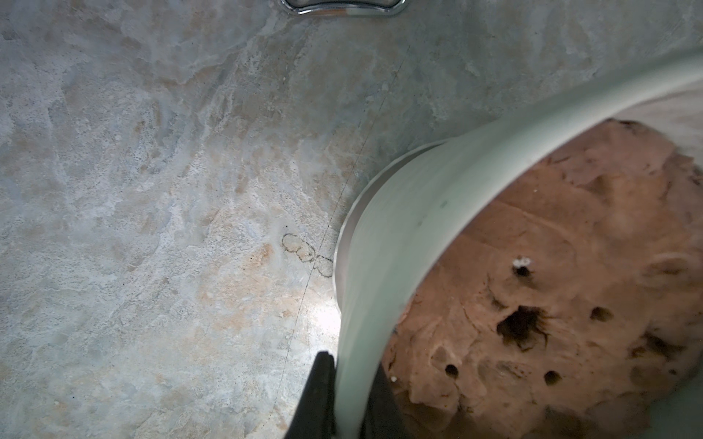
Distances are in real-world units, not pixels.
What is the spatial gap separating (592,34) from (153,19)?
1.194ft

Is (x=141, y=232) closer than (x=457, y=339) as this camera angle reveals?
No

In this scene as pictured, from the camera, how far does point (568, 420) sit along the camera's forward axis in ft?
0.363

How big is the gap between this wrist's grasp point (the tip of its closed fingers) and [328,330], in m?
0.162

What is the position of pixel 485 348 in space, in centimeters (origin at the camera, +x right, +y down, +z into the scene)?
(5.9, 5.0, 10.6)

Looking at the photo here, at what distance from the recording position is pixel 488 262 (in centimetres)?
9.7

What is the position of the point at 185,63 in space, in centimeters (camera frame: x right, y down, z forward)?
(-13.9, -12.8, 21.0)

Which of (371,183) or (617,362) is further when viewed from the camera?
(371,183)

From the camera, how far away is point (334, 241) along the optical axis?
9.16 inches

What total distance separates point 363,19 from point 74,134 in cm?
27.1

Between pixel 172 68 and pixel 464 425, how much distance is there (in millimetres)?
306

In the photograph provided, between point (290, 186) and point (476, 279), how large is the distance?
6.79 inches

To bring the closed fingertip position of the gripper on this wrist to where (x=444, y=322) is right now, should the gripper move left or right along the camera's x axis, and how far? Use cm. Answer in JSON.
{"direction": "right", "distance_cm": 3.9}

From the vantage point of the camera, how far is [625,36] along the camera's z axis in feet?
0.666

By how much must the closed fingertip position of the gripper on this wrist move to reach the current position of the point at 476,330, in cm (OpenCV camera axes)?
(5.4, -0.8, 0.8)

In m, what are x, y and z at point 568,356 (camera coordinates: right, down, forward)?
(0.094, 0.054, 0.105)

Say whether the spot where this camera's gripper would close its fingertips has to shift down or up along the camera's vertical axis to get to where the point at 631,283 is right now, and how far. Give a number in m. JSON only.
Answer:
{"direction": "up", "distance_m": 0.028}

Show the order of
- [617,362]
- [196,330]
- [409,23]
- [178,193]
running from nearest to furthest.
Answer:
[617,362], [409,23], [178,193], [196,330]

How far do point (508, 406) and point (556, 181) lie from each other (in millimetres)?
95

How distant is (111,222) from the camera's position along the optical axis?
0.762 feet

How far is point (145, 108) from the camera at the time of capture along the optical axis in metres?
0.216

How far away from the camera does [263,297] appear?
24.3 centimetres

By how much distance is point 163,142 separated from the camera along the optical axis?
22.0 cm

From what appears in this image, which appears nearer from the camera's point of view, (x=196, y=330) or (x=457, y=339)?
(x=457, y=339)

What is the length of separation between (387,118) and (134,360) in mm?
339

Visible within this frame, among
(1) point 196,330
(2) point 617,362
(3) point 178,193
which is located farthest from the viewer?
(1) point 196,330

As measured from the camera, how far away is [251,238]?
233 millimetres
